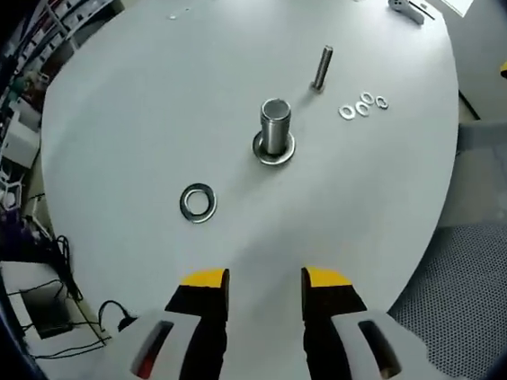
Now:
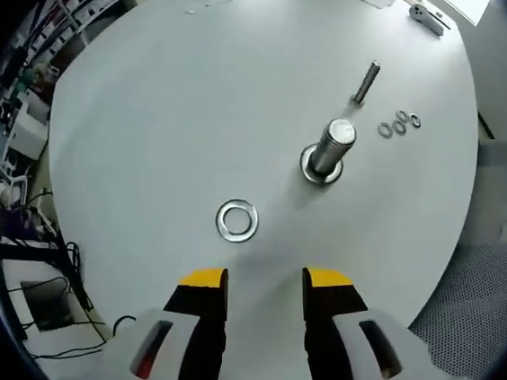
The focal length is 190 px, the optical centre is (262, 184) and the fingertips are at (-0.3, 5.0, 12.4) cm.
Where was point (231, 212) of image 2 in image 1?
[192, 196]
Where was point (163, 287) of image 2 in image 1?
[146, 274]
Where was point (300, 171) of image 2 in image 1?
[253, 153]
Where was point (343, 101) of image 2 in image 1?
[304, 88]
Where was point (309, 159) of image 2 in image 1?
[261, 142]
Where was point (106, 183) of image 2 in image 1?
[93, 179]
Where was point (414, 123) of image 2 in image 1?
[381, 105]
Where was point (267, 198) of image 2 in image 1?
[224, 181]
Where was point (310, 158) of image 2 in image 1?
[262, 141]
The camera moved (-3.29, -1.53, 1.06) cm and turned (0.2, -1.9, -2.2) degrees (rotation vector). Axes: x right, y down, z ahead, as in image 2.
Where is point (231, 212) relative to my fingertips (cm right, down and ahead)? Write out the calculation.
In image 1: (192, 196)
Lens distortion: too large to triangulate
Depth by eye: about 16.1 cm
Right of the camera = (x - centre x) * depth / focal length = (231 - 262) * 16.1 / 190 = -2.6 cm
Down from the camera = (y - centre y) * depth / focal length = (212 - 184) * 16.1 / 190 = 2.4 cm
From the fingertips = (right, down, depth) - fingertips = (-2.6, 2.4, 16.1) - (-0.3, 5.0, 12.4) = (-2.3, -2.6, 3.7) cm
Would the fingertips close on that exact spot? no
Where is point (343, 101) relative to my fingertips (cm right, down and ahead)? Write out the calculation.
In image 1: (304, 88)
Lens distortion: too large to triangulate
Depth by eye: about 18.3 cm
Right of the camera: about 9.0 cm
Down from the camera: about -9.2 cm
From the fingertips = (right, down, depth) - fingertips = (9.0, -9.2, 18.3) - (-0.3, 5.0, 12.4) = (9.3, -14.2, 5.9) cm
Would the fingertips close on that exact spot? no
